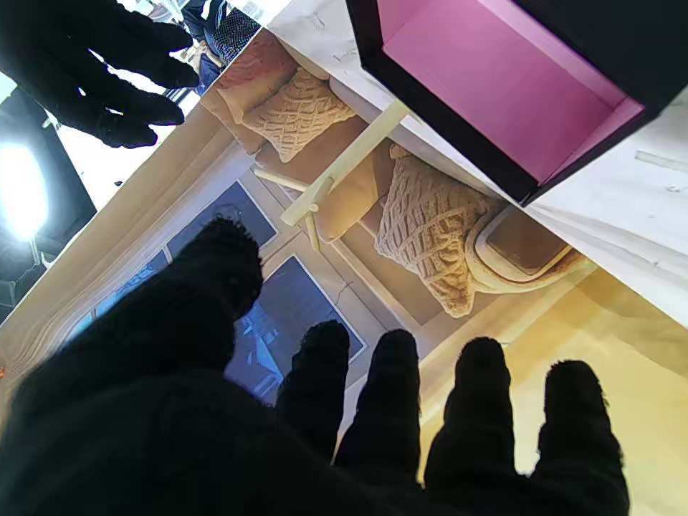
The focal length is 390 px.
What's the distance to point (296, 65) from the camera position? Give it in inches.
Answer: 36 inches.
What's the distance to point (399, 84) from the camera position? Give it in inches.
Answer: 9 inches.
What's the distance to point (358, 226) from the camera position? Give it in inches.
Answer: 25 inches.
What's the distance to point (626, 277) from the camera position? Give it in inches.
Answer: 14 inches.
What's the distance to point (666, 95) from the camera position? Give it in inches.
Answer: 4 inches.
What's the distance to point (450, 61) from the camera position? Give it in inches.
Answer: 9 inches.
